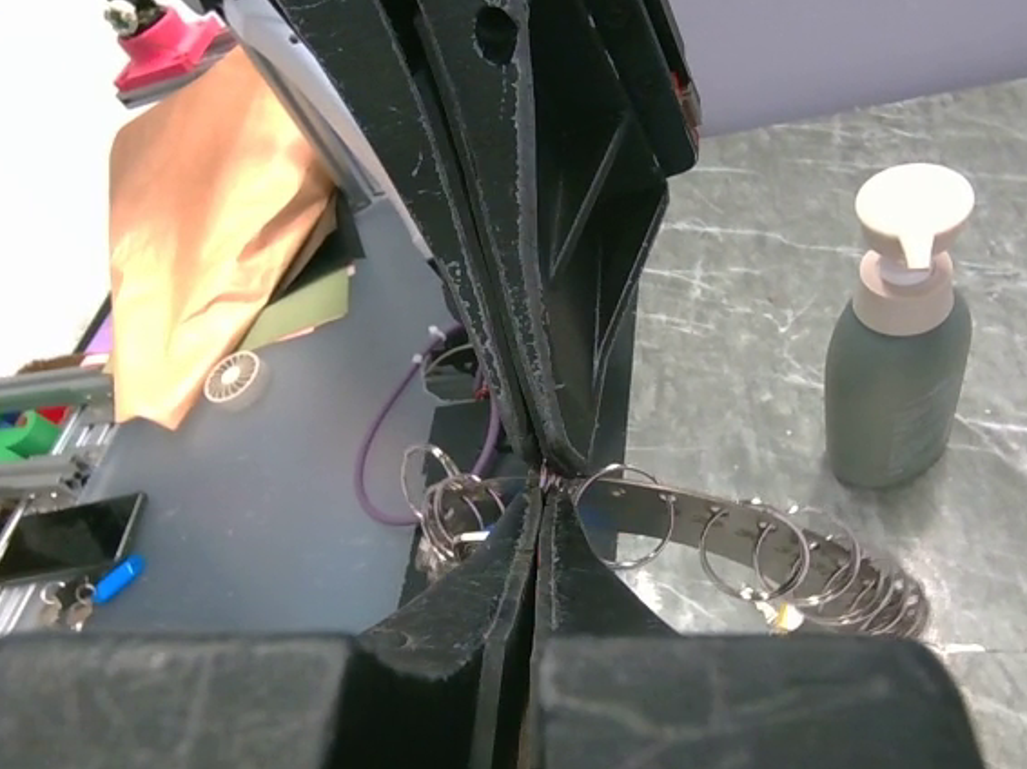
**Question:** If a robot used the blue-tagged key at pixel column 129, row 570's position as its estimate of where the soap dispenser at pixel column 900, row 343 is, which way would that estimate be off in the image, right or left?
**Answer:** Left

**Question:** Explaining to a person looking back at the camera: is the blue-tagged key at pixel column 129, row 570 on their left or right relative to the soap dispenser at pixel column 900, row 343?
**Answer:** Right

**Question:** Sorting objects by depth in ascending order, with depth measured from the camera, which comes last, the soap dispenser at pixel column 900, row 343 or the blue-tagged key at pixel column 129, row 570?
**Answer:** The blue-tagged key

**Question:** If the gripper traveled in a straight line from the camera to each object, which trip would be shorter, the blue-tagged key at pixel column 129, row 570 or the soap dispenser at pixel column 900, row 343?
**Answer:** The soap dispenser

